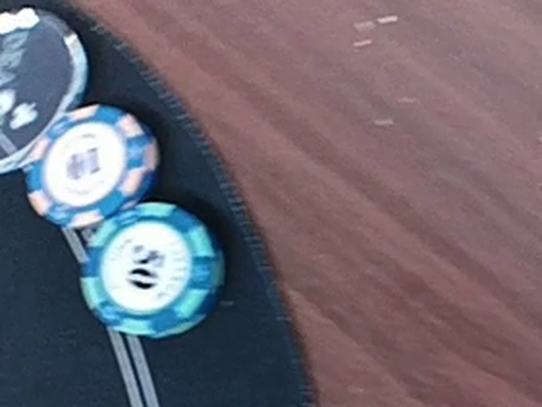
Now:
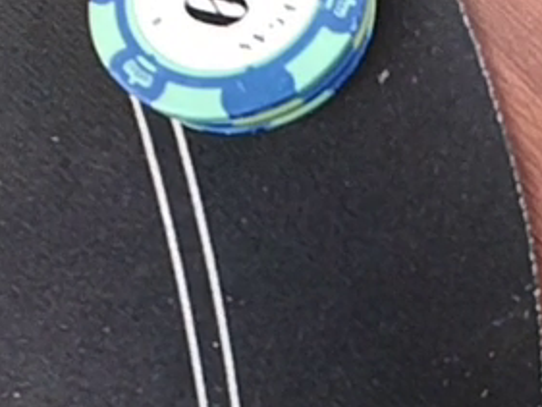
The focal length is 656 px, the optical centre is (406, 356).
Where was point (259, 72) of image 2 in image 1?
[165, 311]
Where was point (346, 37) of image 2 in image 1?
[205, 291]
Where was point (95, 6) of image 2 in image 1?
[85, 278]
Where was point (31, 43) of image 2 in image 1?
[54, 289]
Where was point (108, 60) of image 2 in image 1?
[93, 307]
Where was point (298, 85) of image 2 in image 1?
[185, 316]
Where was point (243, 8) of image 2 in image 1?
[155, 279]
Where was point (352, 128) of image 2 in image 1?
[213, 331]
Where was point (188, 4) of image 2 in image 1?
[128, 278]
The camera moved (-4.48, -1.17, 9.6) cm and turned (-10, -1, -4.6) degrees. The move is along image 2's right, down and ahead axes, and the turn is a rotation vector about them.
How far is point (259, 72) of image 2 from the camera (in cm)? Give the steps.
In image 1: (165, 311)
Lens distortion: too large to triangulate
Depth by eye ≈ 8.0 cm
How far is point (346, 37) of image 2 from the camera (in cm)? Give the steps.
In image 1: (205, 291)
Lens distortion: too large to triangulate
Depth by eye ≈ 8.0 cm
